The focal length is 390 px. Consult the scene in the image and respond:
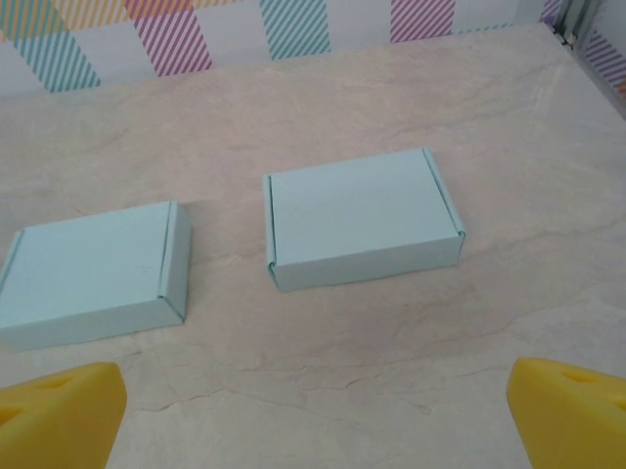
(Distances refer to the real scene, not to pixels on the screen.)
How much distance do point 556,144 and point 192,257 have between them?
0.380 metres

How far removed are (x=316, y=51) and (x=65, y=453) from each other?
58.2cm

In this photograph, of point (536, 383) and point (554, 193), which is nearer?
point (536, 383)

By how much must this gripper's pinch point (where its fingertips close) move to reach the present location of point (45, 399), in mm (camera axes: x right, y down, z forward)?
(-51, -4, -21)

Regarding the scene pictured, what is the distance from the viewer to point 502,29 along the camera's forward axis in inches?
20.62

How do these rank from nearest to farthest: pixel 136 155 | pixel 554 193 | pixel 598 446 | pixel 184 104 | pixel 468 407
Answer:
pixel 598 446
pixel 468 407
pixel 554 193
pixel 136 155
pixel 184 104

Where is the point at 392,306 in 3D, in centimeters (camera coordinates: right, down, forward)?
(6.8, 5.6, 30.8)

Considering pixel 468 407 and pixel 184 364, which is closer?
pixel 468 407

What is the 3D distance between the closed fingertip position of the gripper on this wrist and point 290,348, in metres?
0.213

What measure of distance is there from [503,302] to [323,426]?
0.544ft

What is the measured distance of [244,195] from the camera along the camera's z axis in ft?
1.316

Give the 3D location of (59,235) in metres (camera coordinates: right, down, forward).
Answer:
(-0.223, 0.000, 0.341)

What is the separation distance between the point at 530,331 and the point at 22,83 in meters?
0.731

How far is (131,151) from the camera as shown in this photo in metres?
0.470

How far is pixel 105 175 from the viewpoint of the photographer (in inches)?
17.76

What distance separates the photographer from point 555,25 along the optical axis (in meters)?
0.547

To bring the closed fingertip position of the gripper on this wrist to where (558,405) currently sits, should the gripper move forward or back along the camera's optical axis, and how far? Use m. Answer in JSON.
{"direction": "back", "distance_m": 0.017}

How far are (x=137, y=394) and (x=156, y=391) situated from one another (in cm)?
1.5

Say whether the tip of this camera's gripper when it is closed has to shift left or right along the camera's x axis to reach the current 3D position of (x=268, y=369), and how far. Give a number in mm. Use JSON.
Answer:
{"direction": "left", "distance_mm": 32}

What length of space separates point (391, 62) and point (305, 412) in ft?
1.463

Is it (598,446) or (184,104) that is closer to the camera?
(598,446)

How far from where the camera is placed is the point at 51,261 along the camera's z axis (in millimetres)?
326

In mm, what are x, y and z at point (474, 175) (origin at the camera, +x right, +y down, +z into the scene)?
(164, -60, 377)

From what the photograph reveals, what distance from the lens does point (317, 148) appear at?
430mm

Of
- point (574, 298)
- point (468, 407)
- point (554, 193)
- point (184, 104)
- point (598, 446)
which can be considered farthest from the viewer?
point (184, 104)

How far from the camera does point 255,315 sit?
1.047ft

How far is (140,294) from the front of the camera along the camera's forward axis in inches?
11.61
